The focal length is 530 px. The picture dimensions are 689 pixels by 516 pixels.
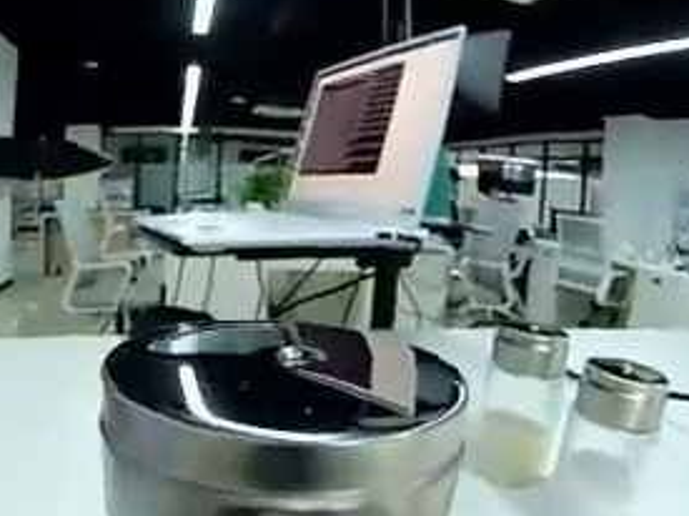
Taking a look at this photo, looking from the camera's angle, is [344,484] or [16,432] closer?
[344,484]

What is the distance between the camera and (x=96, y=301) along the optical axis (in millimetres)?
2367

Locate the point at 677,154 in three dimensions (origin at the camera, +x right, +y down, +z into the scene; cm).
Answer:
(341.5, -121.8, 459.6)

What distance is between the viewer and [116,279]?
8.350ft

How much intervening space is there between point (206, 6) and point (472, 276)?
9.761 feet

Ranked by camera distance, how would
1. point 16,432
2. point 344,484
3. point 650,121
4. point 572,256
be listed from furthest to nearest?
point 650,121 → point 572,256 → point 16,432 → point 344,484

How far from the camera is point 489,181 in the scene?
4961 mm

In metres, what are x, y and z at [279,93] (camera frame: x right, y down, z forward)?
(-0.625, -1.718, 5.287)

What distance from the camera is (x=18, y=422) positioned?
28.8 cm

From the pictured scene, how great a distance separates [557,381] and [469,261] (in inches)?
94.89

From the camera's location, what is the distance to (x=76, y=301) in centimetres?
232.7

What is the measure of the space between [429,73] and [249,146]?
488.2cm

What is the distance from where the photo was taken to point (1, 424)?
28.2 centimetres

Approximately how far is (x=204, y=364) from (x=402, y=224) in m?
0.508

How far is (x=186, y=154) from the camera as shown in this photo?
498.3 cm

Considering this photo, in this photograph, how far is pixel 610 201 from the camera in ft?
17.314

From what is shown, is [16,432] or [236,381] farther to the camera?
[16,432]

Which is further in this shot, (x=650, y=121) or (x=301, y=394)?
(x=650, y=121)

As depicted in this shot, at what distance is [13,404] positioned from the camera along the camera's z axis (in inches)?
12.42

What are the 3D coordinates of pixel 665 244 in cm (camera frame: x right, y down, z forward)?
(327.9, -29.4, 471.3)

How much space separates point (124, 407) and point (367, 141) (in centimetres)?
63.5

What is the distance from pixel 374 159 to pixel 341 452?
60.3 cm

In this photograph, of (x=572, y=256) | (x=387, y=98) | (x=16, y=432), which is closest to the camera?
(x=16, y=432)
